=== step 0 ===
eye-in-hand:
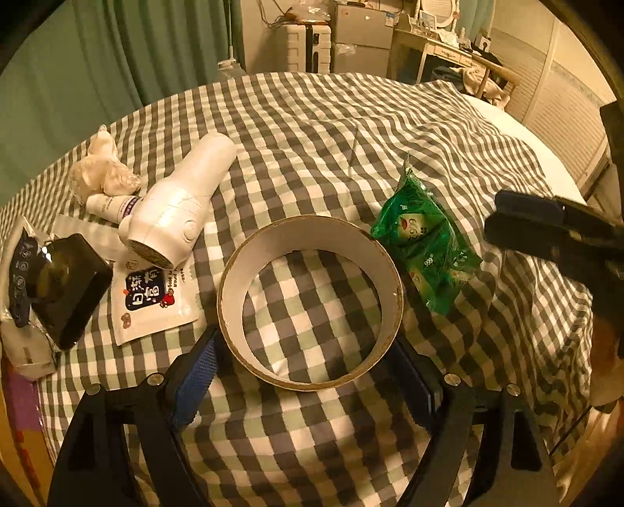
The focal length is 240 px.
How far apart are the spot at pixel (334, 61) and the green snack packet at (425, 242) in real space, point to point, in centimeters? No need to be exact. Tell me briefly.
Approximately 153 centimetres.

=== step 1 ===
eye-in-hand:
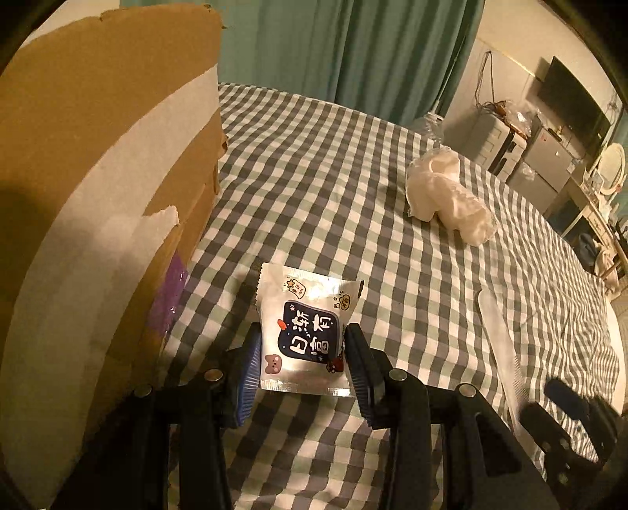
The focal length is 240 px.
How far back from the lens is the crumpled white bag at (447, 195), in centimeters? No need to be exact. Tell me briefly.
About 16 centimetres from the camera.

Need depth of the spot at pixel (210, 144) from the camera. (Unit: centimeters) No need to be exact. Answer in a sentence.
The depth is 12 centimetres.

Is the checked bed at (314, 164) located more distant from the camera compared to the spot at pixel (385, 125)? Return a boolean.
False

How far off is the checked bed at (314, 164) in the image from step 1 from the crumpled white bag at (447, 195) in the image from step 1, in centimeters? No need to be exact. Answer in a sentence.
It's about 12 centimetres.

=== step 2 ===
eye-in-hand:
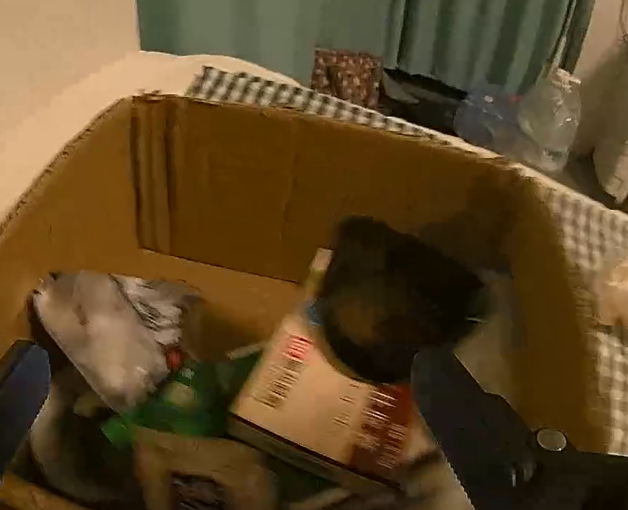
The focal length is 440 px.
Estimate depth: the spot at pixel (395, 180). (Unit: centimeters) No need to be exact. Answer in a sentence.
I'd say 24 centimetres.

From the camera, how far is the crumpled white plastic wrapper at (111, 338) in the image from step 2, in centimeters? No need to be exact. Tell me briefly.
Close to 17 centimetres.

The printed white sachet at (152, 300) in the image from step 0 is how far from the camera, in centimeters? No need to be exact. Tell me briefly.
Around 12 centimetres.

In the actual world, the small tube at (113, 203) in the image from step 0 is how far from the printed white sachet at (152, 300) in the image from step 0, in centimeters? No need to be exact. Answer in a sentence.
They're about 10 centimetres apart.

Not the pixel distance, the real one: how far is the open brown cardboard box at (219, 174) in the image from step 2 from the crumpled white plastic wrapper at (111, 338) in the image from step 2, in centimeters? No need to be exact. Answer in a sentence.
That's roughly 12 centimetres.

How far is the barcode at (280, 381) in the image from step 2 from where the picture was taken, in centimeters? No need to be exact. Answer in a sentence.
The barcode at (280, 381) in the image from step 2 sits about 17 centimetres away.

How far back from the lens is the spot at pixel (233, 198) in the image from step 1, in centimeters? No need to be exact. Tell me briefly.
18 centimetres or so.

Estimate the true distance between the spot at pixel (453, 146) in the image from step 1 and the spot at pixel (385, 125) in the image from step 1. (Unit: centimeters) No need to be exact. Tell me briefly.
About 166 centimetres, straight-line.

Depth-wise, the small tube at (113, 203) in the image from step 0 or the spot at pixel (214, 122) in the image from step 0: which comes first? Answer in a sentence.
The small tube at (113, 203) in the image from step 0 is nearer.

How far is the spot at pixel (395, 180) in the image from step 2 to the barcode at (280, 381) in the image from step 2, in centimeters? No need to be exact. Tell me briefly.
About 13 centimetres apart.

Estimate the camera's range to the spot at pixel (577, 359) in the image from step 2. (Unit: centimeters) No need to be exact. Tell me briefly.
Roughly 17 centimetres from the viewpoint.

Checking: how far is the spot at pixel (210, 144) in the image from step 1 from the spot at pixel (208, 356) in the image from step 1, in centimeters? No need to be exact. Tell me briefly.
Approximately 12 centimetres.

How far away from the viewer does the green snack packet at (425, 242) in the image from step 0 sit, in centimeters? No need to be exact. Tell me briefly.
About 10 centimetres from the camera.

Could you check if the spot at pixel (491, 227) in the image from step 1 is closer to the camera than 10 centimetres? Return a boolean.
False

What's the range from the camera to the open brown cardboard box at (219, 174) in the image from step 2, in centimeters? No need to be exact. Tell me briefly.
Around 25 centimetres.

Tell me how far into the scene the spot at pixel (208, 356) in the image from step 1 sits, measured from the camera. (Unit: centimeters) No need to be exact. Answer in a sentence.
Its depth is about 12 centimetres.

